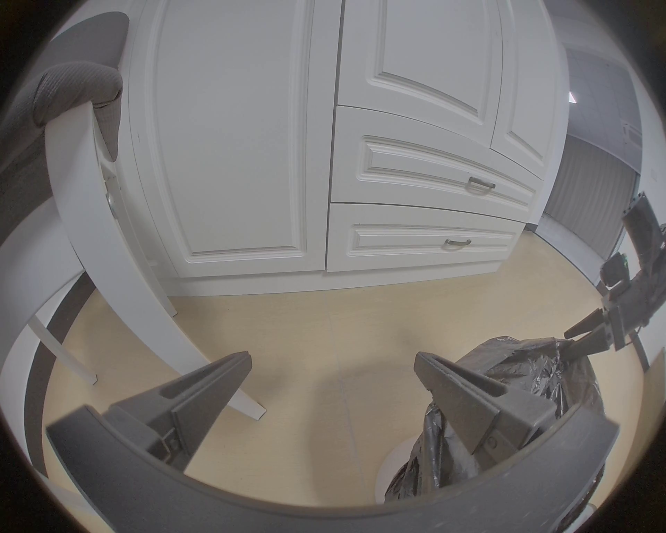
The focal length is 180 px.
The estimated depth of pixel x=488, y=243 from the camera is 51.2 centimetres.
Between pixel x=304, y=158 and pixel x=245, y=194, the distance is 13.1 centimetres.
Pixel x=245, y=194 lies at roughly 31.3 centimetres from the camera.
